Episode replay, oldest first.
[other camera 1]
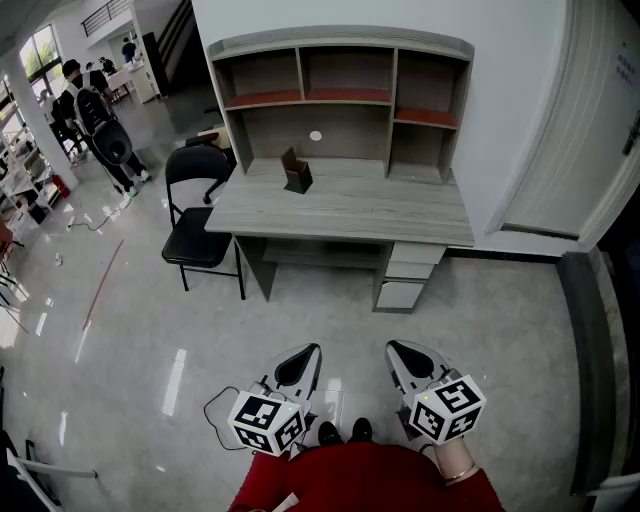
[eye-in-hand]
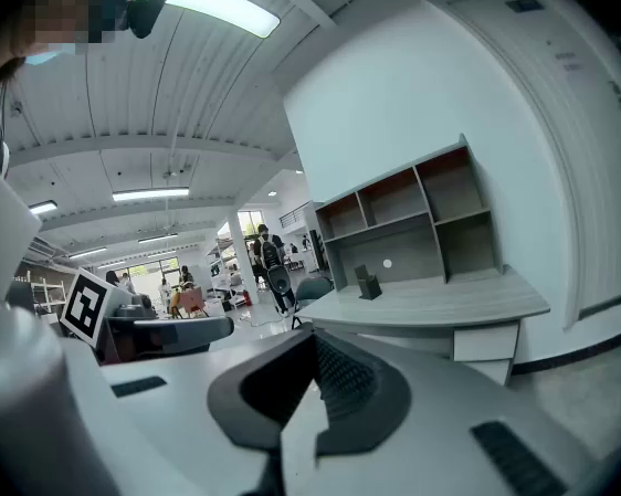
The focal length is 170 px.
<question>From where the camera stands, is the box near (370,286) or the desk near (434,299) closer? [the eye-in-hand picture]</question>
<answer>the desk</answer>
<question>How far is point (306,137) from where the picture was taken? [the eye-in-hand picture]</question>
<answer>approx. 112.0 cm</answer>
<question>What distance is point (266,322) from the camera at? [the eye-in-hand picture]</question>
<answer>approx. 273.4 cm</answer>
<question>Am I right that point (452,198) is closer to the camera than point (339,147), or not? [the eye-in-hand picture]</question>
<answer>yes</answer>
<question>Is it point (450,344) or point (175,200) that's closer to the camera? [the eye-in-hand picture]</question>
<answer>point (450,344)</answer>
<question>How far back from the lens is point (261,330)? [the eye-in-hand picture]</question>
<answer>approx. 242.2 cm</answer>
